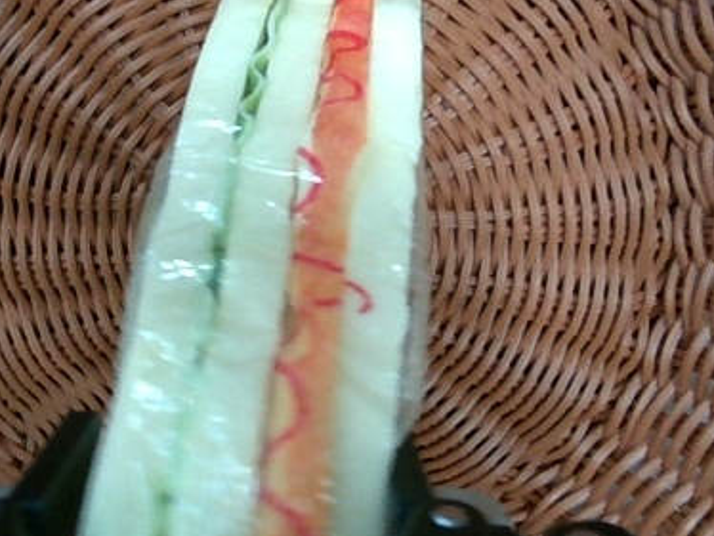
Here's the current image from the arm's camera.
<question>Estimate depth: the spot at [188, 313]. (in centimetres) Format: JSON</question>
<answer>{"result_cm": 12.8}</answer>
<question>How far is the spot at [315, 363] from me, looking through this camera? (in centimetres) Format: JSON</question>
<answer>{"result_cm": 13.0}</answer>
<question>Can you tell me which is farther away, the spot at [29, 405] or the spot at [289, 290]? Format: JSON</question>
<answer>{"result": "spot at [29, 405]"}</answer>
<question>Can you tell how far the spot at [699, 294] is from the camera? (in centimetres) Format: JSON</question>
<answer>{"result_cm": 21.2}</answer>
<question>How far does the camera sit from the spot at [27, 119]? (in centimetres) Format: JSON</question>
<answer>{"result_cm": 20.1}</answer>
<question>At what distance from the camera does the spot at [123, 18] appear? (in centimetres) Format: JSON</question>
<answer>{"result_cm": 19.5}</answer>
